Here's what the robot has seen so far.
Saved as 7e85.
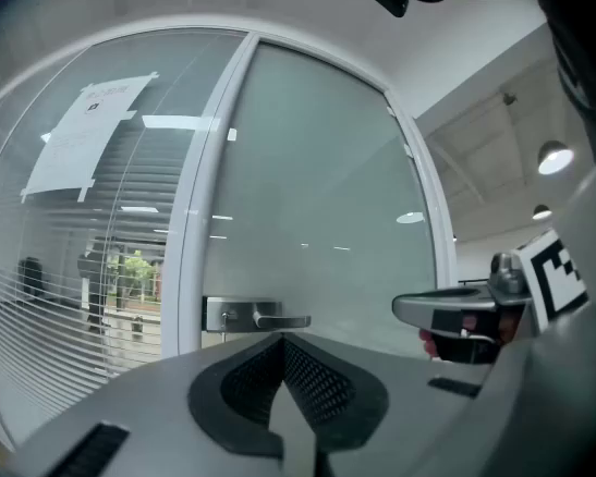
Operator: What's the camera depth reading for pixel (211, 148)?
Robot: Around 304 millimeters.
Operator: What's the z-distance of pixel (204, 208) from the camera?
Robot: Around 277 millimeters.
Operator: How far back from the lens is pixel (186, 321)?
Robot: Around 222 millimeters.
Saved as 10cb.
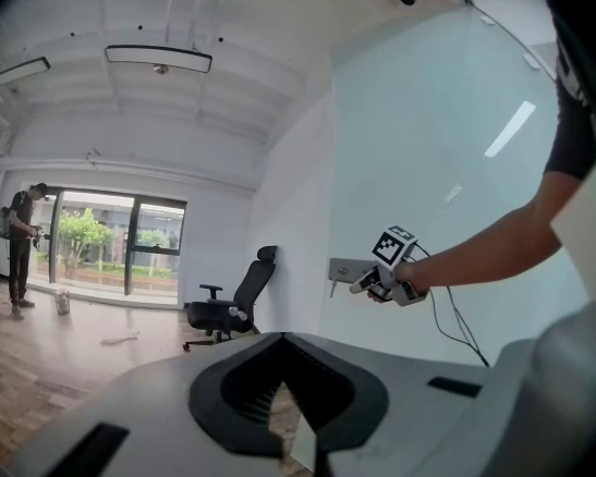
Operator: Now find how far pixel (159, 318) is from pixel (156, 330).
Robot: Around 383 millimeters.
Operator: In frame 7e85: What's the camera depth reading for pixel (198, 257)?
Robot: Around 257 millimeters.
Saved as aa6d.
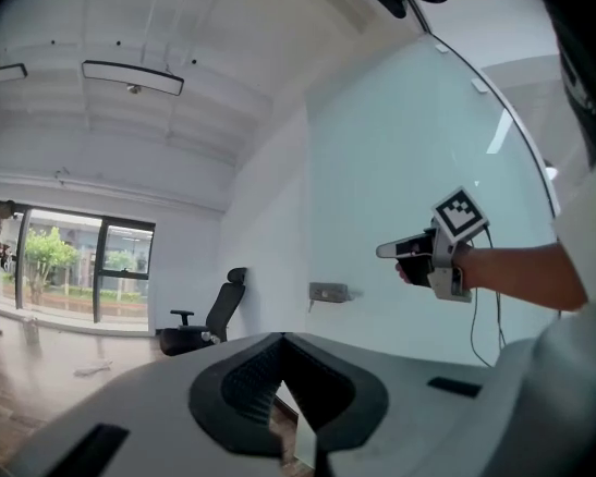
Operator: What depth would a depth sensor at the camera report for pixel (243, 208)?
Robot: Around 1951 millimeters.
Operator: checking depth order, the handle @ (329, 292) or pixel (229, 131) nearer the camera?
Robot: The handle @ (329, 292).
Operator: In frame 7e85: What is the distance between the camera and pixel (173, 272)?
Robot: Around 229 millimeters.
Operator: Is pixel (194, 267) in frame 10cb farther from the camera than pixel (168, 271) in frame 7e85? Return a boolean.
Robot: True
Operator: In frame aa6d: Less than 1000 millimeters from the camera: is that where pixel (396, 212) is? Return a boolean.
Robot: True
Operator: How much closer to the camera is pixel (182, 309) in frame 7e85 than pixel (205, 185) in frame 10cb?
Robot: 2185 millimeters.
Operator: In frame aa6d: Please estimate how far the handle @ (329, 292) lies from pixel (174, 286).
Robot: Around 2570 millimeters.
